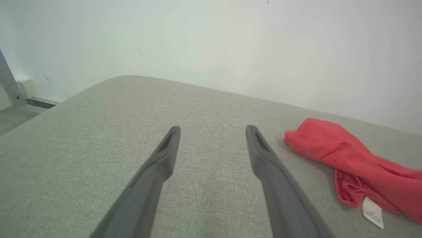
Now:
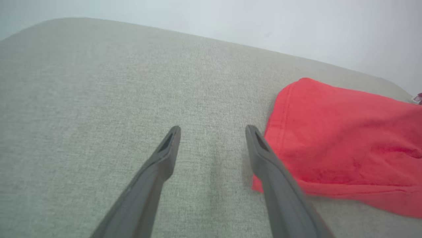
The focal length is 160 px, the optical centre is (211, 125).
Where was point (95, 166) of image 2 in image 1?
hidden
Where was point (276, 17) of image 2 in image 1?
[301, 77]
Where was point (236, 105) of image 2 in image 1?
hidden
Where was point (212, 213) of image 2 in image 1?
out of view
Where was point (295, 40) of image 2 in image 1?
[321, 96]
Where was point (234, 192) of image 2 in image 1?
out of view
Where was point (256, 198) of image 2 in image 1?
out of view
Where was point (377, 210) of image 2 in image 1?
out of view
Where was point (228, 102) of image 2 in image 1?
hidden
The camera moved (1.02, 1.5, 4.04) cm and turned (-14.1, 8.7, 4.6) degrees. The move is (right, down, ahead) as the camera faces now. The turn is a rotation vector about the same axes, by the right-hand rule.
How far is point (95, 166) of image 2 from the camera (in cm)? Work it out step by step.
In image 1: hidden, so can't triangulate
Estimated depth ≈ 13.5 cm
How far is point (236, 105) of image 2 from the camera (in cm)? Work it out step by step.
In image 1: hidden, so can't triangulate
Estimated depth ≈ 21.1 cm
